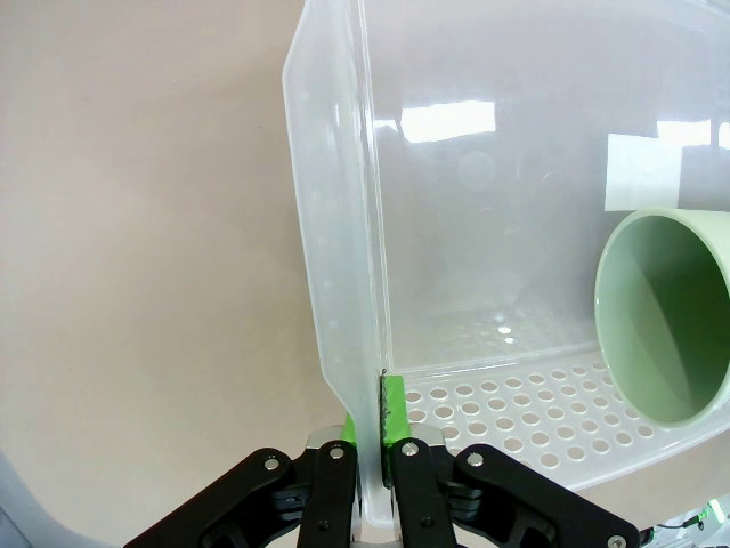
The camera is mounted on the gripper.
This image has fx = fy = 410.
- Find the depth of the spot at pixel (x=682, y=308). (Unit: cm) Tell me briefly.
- I'd say 19.1 cm.
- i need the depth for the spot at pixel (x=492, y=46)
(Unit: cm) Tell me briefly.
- Roughly 16.4 cm from the viewpoint.
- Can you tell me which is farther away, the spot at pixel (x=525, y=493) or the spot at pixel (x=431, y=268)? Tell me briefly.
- That would be the spot at pixel (x=431, y=268).
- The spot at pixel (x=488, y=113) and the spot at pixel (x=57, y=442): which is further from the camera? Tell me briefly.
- The spot at pixel (x=57, y=442) is more distant.
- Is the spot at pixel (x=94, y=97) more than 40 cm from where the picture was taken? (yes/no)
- no
